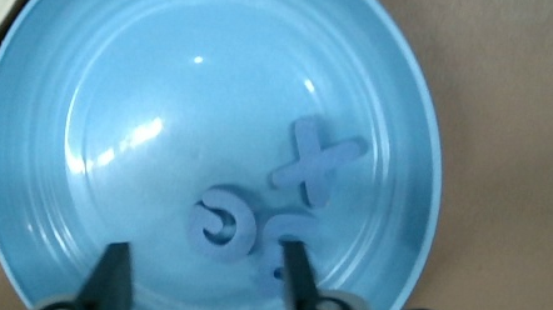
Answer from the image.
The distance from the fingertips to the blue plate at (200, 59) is 9.2 centimeters.
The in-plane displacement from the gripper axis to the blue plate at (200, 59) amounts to 0.6 centimeters to the left and 6.5 centimeters up.
